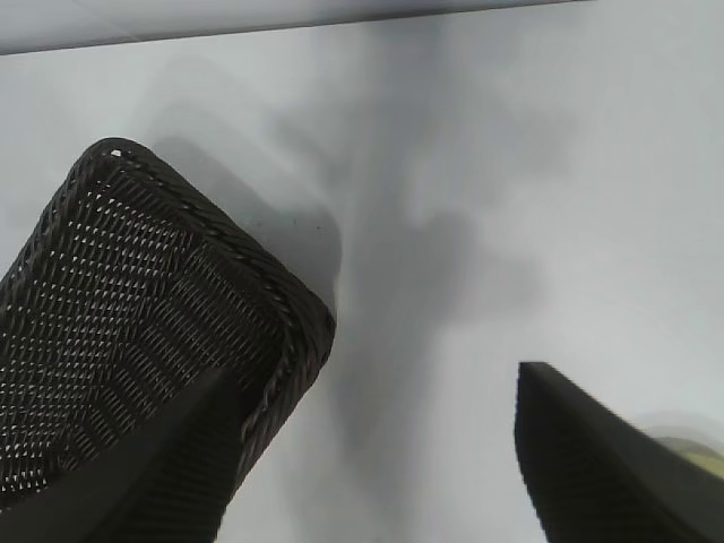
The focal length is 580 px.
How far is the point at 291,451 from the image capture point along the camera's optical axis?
35.0 cm

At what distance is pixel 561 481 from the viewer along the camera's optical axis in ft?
0.320

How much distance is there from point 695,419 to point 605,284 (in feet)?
0.241

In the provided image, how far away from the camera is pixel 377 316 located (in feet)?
1.134

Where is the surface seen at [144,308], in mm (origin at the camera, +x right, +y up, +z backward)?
(-154, -35, -405)

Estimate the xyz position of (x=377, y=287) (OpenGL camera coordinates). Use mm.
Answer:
(7, -18, -350)

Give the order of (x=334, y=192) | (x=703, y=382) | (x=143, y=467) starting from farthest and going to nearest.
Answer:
(x=334, y=192), (x=703, y=382), (x=143, y=467)

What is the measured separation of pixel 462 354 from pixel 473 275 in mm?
45

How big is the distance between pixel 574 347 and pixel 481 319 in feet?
0.163

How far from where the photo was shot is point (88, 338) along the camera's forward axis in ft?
1.272

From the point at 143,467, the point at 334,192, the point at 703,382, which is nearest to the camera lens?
the point at 143,467

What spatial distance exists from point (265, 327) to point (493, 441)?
15.5cm

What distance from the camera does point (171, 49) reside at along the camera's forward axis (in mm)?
465

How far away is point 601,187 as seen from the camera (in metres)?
0.310

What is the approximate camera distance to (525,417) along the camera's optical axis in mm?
113

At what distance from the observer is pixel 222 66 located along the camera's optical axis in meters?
0.439

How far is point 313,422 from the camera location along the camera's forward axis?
348 mm

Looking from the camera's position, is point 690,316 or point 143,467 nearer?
point 143,467

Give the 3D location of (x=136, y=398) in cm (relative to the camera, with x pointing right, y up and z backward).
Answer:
(-15.5, -9.4, -39.3)

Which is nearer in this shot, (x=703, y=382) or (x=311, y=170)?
(x=703, y=382)

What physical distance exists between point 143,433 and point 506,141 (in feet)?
0.944

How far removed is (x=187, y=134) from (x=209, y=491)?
1.211ft

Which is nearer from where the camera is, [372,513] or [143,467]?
[143,467]
